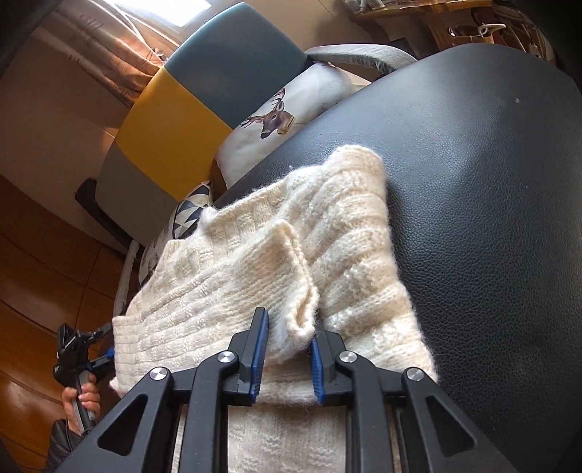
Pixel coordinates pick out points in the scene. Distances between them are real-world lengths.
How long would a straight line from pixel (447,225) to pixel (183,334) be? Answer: 8.8 inches.
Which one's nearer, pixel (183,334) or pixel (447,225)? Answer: Pixel (447,225).
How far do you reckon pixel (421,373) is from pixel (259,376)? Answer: 2.5 inches.
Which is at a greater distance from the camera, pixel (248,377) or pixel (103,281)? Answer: Pixel (103,281).
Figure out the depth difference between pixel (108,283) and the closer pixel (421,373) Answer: 42.2 inches.
